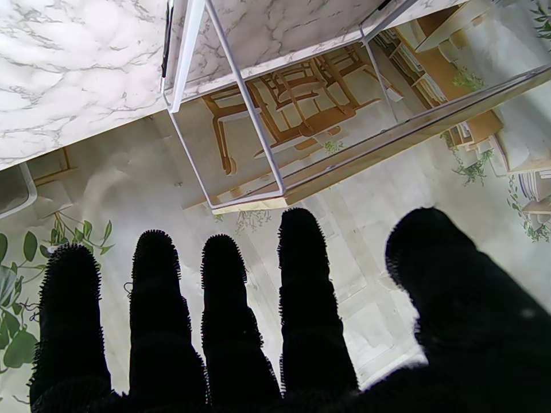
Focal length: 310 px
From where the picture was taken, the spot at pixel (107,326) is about 60.1 centimetres away.
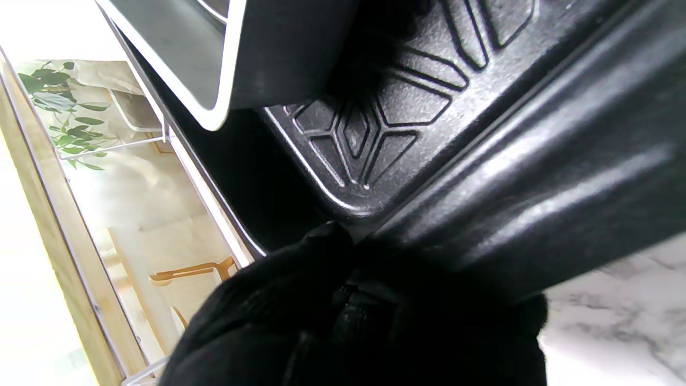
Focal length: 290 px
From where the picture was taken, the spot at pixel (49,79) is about 76.9 centimetres away.
